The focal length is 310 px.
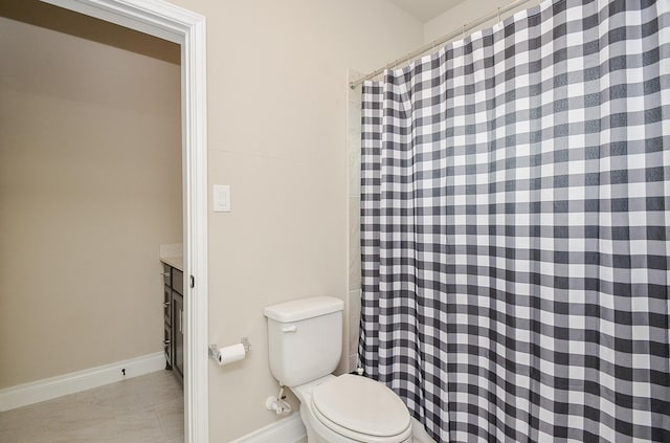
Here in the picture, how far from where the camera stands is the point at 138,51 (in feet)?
7.64

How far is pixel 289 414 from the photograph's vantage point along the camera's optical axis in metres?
1.62

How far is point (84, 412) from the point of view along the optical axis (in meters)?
1.90

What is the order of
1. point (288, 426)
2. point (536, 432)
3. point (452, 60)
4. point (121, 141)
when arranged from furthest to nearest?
point (121, 141), point (288, 426), point (452, 60), point (536, 432)

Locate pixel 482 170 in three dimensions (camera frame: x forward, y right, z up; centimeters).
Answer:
(128, 61, 21)

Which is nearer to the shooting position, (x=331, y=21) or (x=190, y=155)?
(x=190, y=155)

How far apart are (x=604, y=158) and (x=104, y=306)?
116 inches

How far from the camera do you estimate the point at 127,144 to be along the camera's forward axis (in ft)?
7.55

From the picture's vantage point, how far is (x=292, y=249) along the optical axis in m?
1.61

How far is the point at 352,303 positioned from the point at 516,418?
93cm

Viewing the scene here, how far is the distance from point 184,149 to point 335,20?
113cm

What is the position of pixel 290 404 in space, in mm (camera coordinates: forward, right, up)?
(1624, -235, -968)

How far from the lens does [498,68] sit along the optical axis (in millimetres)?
1207

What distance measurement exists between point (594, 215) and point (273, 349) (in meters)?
1.38

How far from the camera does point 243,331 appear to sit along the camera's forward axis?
144 centimetres

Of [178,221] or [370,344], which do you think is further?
[178,221]

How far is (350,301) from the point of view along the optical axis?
6.00ft

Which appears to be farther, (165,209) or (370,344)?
(165,209)

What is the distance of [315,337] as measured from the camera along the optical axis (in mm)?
1510

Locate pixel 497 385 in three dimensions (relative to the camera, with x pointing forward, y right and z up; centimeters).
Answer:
(123, 65, -66)

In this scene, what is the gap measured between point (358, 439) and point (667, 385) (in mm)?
936

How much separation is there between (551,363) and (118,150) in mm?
2822

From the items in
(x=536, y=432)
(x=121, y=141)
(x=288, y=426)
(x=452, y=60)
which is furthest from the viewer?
(x=121, y=141)
